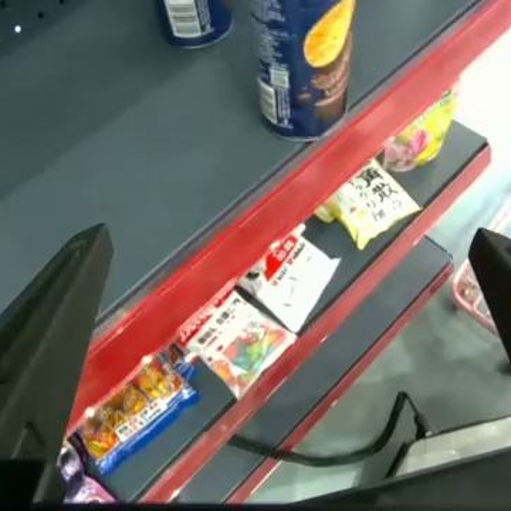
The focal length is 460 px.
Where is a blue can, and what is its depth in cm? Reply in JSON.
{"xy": [205, 26], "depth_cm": 39.2}
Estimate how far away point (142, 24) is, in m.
0.425
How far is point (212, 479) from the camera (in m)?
1.002
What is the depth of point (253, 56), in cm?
38.7
